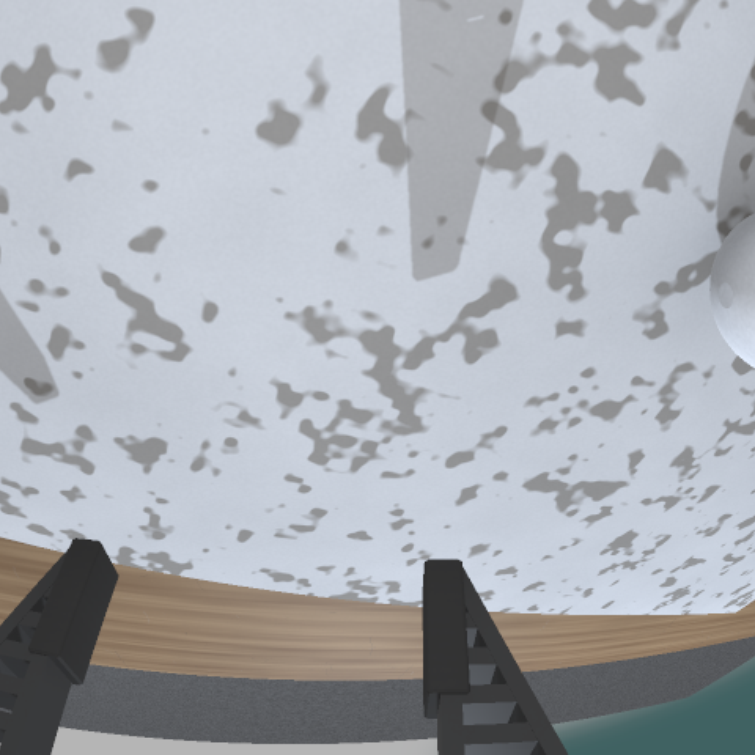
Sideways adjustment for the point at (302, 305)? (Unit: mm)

Right by 11 millimetres

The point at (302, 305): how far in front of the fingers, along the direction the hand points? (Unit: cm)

~2.1 centimetres

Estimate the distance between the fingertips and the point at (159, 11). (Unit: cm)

~10.0 centimetres

